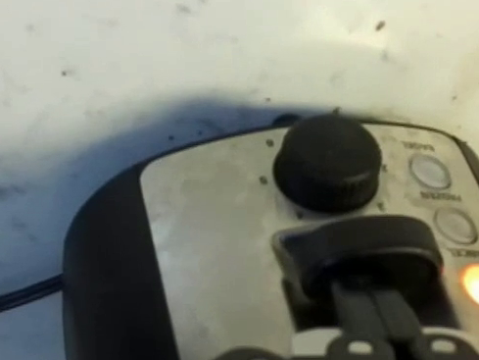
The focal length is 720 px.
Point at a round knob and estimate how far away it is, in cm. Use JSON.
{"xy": [329, 158], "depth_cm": 18.8}
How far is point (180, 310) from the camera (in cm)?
17.8
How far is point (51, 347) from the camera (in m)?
0.313
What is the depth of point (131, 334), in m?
0.186
